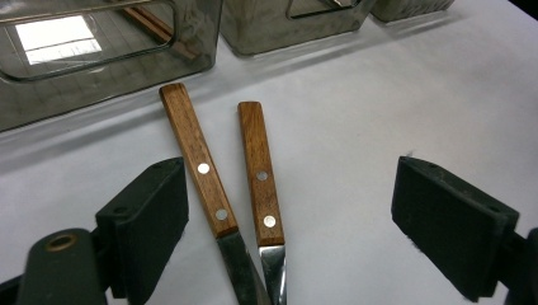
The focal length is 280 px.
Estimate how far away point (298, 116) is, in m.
0.204
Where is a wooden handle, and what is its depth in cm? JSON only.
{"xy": [174, 97], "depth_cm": 16.8}
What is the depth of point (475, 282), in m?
0.066
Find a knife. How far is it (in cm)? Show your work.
Pixel: (245, 282)
Edge pixels: (201, 201), (223, 192)
Size in pixels = √((223 − 201)² + (201 − 192)²) = 24 px
True size ≈ 1.2 cm
Distance from the camera = focal length × true size ÷ size in pixels = 280 × 1.2 ÷ 24 = 14.0 cm
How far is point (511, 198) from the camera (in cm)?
21.4
